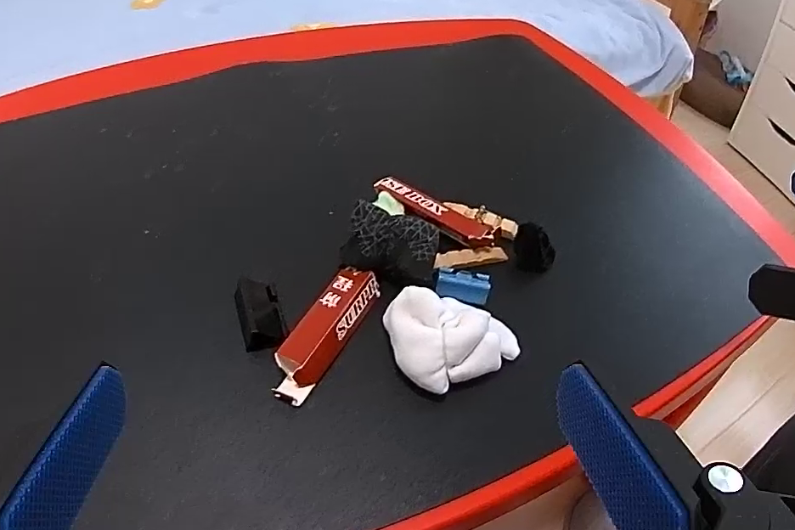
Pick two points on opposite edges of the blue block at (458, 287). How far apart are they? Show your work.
Physical size ≈ 3.3 cm
Edge pixels: (436, 284), (489, 291)
Size in the image = √((489 − 436)² + (291 − 284)²) = 53 px
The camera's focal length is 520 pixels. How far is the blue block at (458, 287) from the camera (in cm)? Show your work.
Depth = focal length × physical size / size in the image = 520 × 3.3 / 53 = 32.4 cm
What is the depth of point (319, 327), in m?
0.28
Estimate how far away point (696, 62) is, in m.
1.60
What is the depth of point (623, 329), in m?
0.29
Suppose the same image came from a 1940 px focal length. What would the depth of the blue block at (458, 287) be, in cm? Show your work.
Depth = focal length × physical size / size in the image = 1940 × 3.3 / 53 = 120.8 cm
